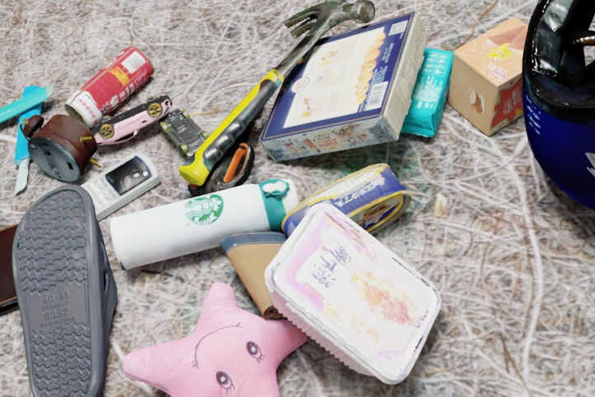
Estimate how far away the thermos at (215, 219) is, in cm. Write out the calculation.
Edges: (112, 245), (299, 198)
Actual size across the line of sight ≈ 23.1 cm
Size in pixels = √((299 − 112)² + (245 − 198)²) = 193 px
Focal length ≈ 760 px
Distance from the camera = focal length × actual size ÷ size in pixels = 760 × 23.1 ÷ 193 = 91.0 cm
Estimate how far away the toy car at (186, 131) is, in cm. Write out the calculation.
Edges: (167, 114), (198, 147)
Actual size across the line of sight ≈ 6.1 cm
Size in pixels = √((198 − 167)² + (147 − 114)²) = 45 px
Distance from the camera = focal length × actual size ÷ size in pixels = 760 × 6.1 ÷ 45 = 103.0 cm
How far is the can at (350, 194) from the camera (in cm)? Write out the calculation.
Edges: (287, 235), (399, 180)
Actual size across the line of sight ≈ 14.5 cm
Size in pixels = √((399 − 287)² + (235 − 180)²) = 125 px
Distance from the camera = focal length × actual size ÷ size in pixels = 760 × 14.5 ÷ 125 = 88.2 cm
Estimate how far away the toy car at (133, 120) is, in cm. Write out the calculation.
Edges: (94, 139), (172, 104)
Actual size across the line of sight ≈ 11.7 cm
Size in pixels = √((172 − 94)² + (139 − 104)²) = 85 px
Distance from the camera = focal length × actual size ÷ size in pixels = 760 × 11.7 ÷ 85 = 104.6 cm
